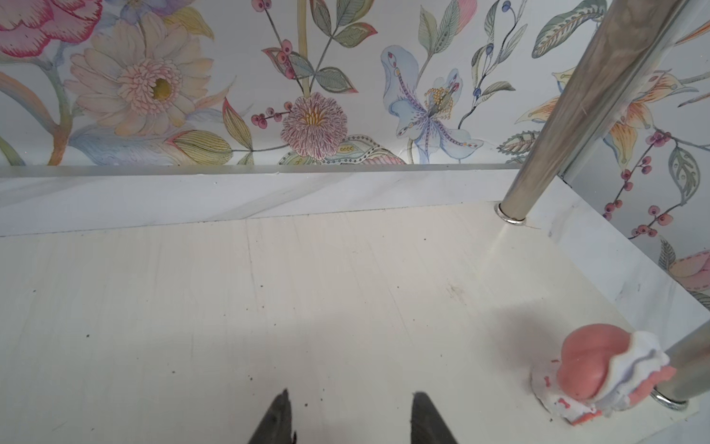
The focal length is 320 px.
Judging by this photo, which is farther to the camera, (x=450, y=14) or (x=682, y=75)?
(x=682, y=75)

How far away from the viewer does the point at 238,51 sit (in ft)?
1.168

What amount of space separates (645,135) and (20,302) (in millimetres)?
723

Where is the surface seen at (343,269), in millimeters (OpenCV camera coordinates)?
(-8, 31, 225)

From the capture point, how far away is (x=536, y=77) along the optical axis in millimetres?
500

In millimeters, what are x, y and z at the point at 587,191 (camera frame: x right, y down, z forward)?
(417, -50, 580)

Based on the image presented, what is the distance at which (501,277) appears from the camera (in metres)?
0.251

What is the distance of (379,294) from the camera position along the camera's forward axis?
217 mm

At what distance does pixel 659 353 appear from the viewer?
15.3 centimetres

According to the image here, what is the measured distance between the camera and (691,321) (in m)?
0.357

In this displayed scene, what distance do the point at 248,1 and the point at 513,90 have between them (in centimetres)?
39.6

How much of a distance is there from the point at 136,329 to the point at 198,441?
6.7 centimetres

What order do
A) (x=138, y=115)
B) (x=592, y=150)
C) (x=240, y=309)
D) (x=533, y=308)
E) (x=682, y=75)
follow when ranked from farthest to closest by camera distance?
(x=592, y=150) → (x=682, y=75) → (x=138, y=115) → (x=533, y=308) → (x=240, y=309)

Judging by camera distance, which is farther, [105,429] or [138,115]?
[138,115]

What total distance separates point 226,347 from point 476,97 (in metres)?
0.477

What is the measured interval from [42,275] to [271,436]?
18.8cm

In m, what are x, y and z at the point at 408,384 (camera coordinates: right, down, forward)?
(0.030, 0.085, 0.178)

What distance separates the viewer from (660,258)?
1.598 feet

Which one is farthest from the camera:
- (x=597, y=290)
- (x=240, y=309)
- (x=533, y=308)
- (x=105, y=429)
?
(x=597, y=290)

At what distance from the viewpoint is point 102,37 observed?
1.018 feet

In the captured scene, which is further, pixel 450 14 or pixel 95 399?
pixel 450 14

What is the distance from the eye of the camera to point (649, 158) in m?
0.496

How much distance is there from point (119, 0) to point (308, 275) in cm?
30.3
